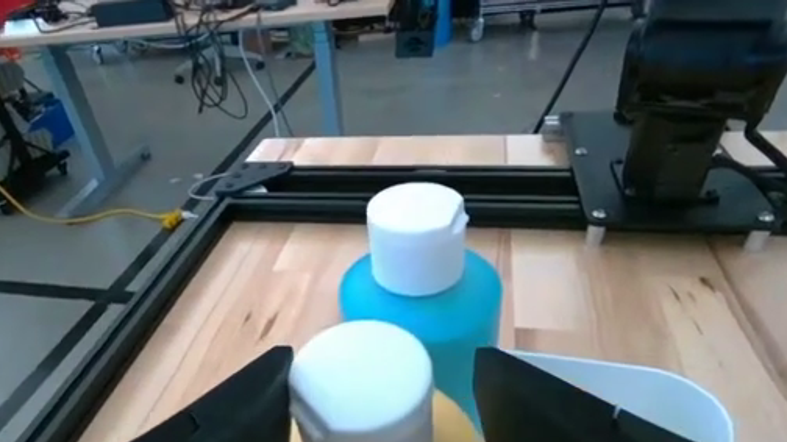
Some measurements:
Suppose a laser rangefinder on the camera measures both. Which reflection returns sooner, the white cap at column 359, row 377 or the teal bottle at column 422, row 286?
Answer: The white cap
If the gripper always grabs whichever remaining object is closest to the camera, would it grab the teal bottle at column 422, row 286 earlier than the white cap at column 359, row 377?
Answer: No
